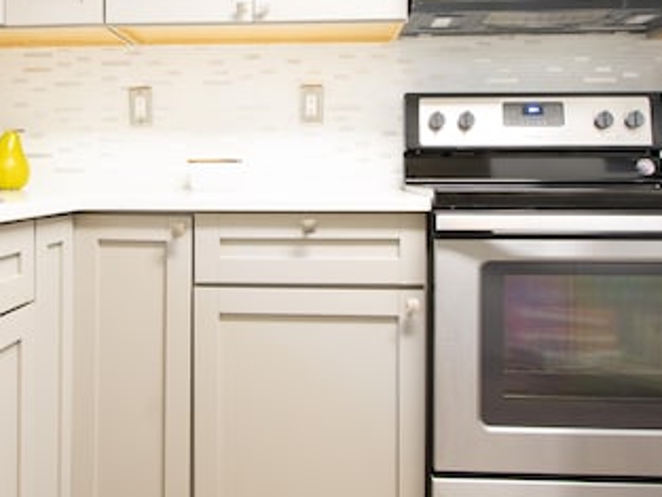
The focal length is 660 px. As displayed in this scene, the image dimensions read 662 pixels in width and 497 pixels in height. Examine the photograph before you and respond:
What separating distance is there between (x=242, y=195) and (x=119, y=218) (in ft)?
1.09

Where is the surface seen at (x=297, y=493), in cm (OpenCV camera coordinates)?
(-9, 60, 170)

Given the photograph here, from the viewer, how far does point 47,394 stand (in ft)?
4.87

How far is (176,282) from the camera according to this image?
1.62m

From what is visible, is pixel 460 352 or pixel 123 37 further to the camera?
pixel 123 37

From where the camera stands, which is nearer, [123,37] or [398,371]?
[398,371]

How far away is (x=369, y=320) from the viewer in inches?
65.4

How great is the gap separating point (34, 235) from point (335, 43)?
3.94 feet

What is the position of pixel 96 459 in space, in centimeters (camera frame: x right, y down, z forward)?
(-59, 53, 166)

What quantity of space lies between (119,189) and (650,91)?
1733 mm

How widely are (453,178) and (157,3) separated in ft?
3.41

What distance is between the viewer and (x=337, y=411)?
5.49ft

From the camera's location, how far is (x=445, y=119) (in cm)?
210

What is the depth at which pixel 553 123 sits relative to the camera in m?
2.12

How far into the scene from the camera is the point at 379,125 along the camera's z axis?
7.17ft

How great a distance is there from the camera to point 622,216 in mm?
1610

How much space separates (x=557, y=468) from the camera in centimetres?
166

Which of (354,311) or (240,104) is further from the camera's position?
(240,104)

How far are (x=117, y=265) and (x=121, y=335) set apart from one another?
174 millimetres

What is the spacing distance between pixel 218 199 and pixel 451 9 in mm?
871

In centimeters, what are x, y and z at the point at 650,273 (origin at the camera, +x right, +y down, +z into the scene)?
(73, 5, 165)
